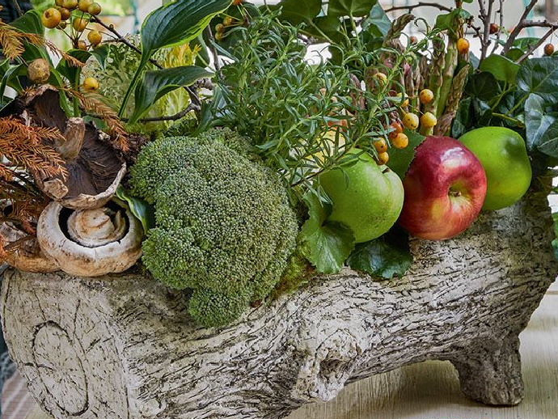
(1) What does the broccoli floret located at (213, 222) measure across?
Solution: Approximately 0.15 m.
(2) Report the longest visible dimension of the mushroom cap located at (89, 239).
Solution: Approximately 0.08 m.
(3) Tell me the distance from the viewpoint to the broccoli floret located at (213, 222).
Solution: Approximately 1.50 m.
